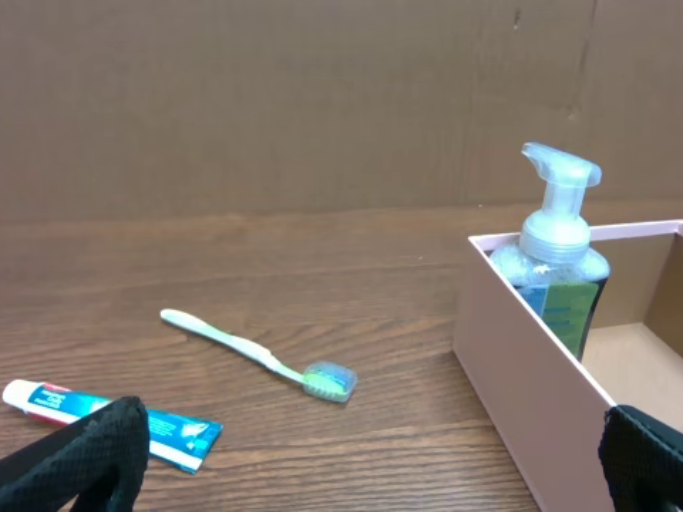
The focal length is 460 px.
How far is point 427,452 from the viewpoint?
289 mm

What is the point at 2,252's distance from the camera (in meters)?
0.531

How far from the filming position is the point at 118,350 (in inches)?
15.09

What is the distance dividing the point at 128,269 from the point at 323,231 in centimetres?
21.7

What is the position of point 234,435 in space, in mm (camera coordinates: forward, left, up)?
(306, 69, -117)

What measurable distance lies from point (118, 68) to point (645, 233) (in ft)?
1.782

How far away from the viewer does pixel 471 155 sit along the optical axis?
0.607 metres

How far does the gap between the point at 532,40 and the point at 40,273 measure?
1.988 ft

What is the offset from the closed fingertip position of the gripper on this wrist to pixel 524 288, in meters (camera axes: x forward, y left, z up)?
(0.194, -0.111, 0.013)

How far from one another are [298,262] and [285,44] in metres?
0.243

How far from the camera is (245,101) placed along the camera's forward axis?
1.796 ft

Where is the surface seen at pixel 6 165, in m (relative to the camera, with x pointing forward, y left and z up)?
(0.560, 0.384, 0.104)

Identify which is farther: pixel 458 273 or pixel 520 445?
pixel 458 273

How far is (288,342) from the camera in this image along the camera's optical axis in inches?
15.25

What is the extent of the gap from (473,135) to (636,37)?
0.235 m

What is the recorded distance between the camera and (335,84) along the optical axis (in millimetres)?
546

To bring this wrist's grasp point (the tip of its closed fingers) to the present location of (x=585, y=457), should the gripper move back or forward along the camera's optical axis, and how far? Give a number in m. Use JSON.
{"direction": "forward", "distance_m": 0.113}

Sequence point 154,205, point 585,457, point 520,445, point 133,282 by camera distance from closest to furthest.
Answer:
point 585,457
point 520,445
point 133,282
point 154,205

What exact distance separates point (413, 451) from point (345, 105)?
40.9cm

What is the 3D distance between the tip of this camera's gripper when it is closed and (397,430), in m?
0.228

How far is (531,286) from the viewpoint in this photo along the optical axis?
288mm

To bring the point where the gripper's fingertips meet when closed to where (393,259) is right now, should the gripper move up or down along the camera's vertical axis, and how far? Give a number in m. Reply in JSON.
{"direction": "up", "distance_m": 0.030}

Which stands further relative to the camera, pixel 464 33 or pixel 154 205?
pixel 154 205

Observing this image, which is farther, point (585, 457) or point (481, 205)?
point (481, 205)

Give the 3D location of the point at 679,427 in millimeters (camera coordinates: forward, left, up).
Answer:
(296, -232, -118)

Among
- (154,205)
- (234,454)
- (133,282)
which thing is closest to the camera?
(234,454)

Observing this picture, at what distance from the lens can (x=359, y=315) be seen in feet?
1.377
